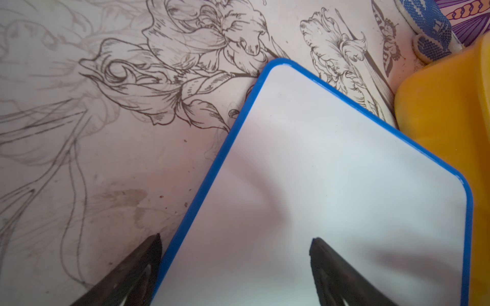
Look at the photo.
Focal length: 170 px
is it lined up with the blue-edged whiteboard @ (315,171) within 50 millimeters or not
Answer yes or no. No
